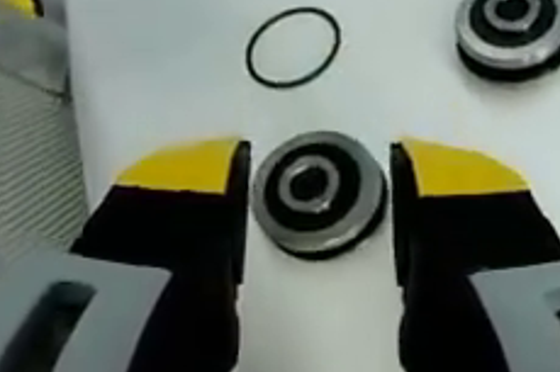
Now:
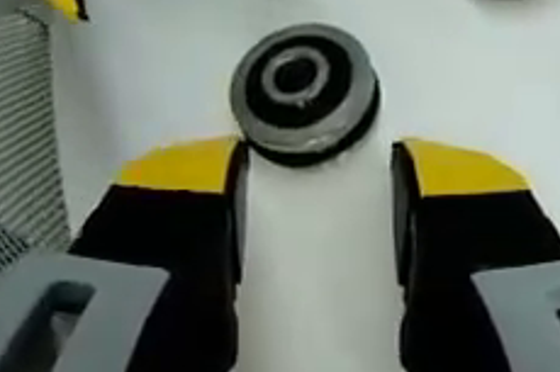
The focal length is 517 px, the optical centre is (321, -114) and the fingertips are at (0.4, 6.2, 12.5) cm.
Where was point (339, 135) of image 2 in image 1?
[350, 235]
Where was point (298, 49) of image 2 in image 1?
[310, 159]
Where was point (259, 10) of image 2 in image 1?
[270, 105]
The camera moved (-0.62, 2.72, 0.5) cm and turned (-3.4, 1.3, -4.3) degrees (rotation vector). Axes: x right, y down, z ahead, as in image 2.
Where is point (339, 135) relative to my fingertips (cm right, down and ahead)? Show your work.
Same point in image 1: (350, 235)
Lens distortion: too large to triangulate
Depth by eye ≈ 12.2 cm
Right of the camera ≈ 0.5 cm
Down from the camera ≈ 6.4 cm
From the fingertips = (right, down, depth) − fingertips = (0.5, 6.4, 12.2) − (0.4, 6.2, 12.5) = (0.1, 0.2, -0.3) cm
Would the fingertips close on that exact spot? yes
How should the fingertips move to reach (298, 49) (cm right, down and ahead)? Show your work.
Same point in image 1: (310, 159)
Lens distortion: too large to triangulate
Depth by eye ≈ 14.2 cm
Right of the camera = (x − centre x) × depth ÷ focal length = (298 − 321) × 14.2 ÷ 517 = -0.6 cm
Down from the camera = (y − centre y) × depth ÷ focal length = (49 − (-114)) × 14.2 ÷ 517 = 4.5 cm
From the fingertips = (right, down, depth) − fingertips = (-0.6, 4.5, 14.2) − (0.4, 6.2, 12.5) = (-1.0, -1.7, 1.7) cm
Would the fingertips close on that exact spot? no
